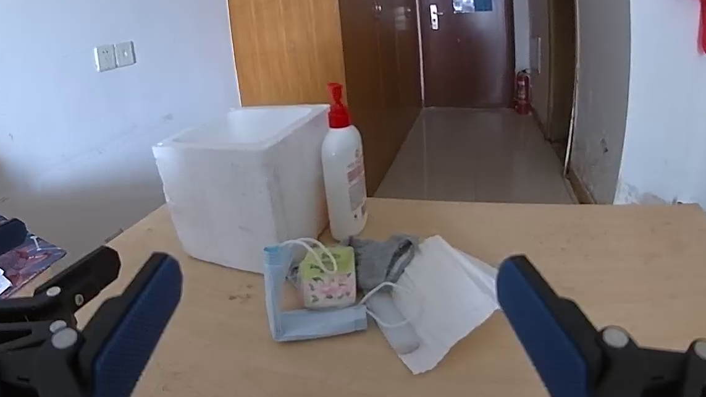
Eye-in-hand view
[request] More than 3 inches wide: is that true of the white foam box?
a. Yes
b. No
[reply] a
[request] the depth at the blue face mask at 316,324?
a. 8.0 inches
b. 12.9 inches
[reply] b
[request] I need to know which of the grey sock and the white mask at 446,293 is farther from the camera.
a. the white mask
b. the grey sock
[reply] b
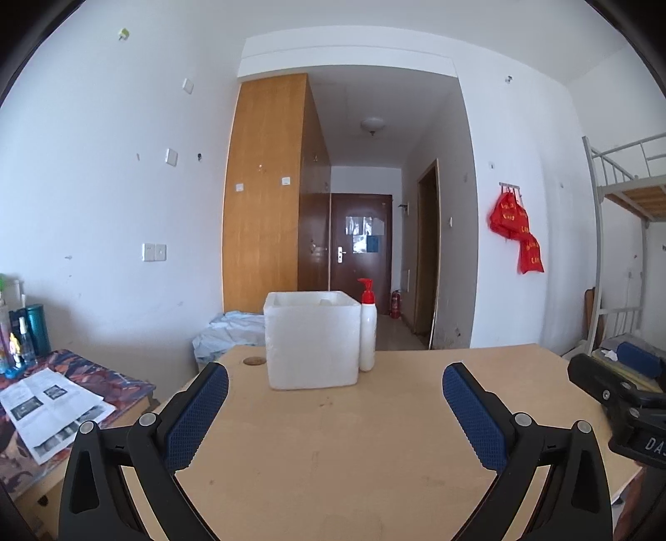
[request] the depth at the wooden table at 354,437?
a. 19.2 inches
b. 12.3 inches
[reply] b
